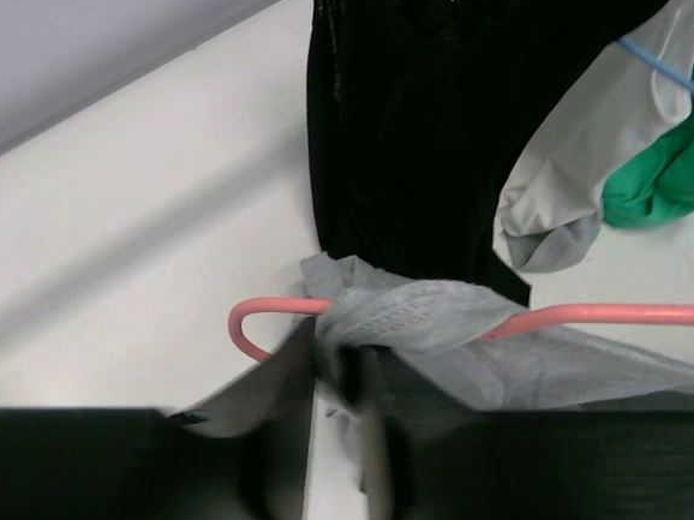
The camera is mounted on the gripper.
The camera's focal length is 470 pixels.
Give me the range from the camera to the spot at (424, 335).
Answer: 12.9 cm, roughly.
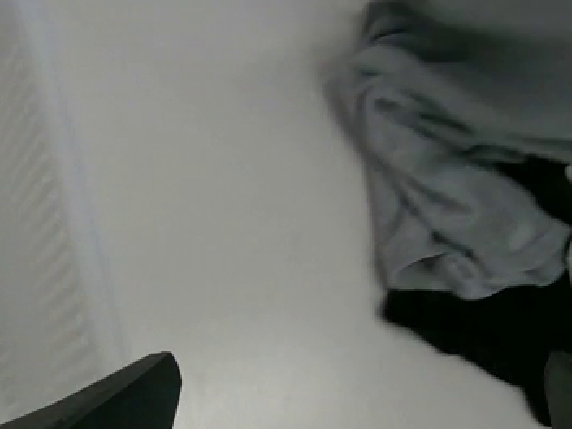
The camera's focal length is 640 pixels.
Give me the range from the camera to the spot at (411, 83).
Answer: 48.9 cm, roughly.
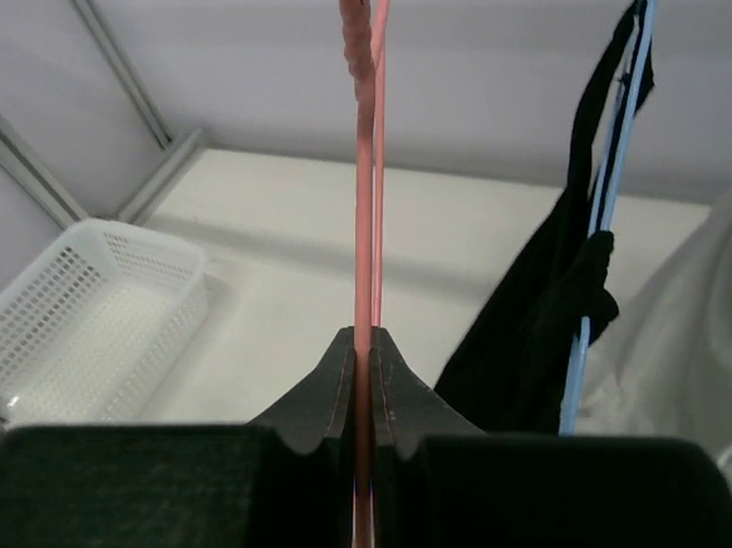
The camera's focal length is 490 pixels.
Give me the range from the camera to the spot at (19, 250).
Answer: 78.6 cm, roughly.
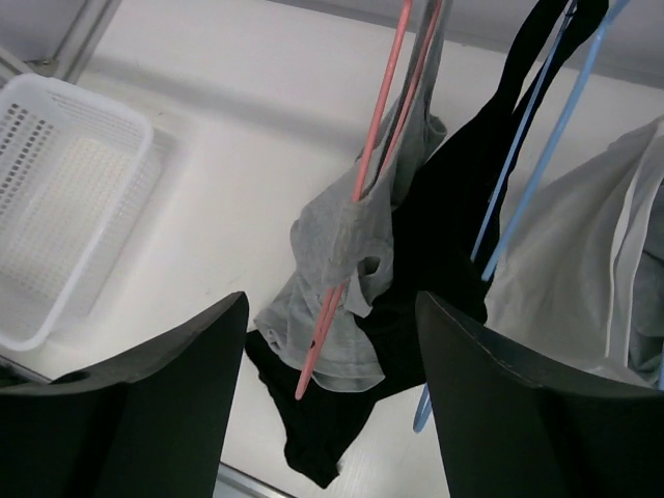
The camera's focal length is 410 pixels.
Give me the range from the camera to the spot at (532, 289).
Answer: 49.8 cm, roughly.
